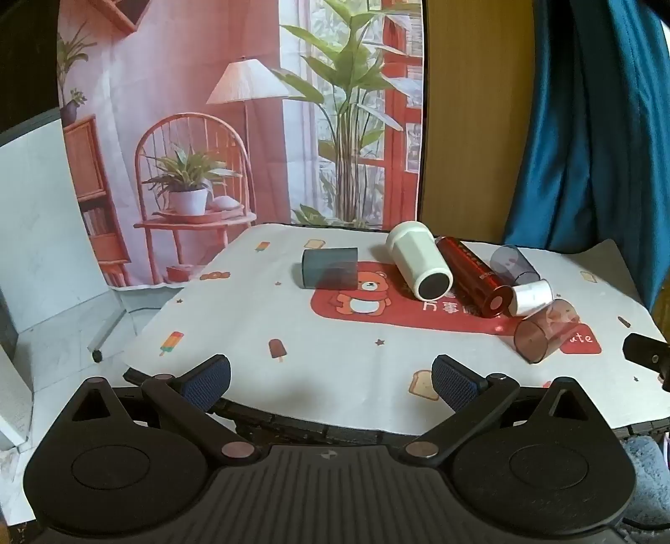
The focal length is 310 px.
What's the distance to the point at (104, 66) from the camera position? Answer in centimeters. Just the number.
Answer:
61.7
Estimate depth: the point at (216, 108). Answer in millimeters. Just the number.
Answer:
742
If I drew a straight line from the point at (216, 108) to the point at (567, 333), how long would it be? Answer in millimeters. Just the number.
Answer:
960
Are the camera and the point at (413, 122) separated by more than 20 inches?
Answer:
Yes
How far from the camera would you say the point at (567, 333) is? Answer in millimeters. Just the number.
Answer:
358
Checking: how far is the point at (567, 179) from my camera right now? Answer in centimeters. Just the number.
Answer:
51.5
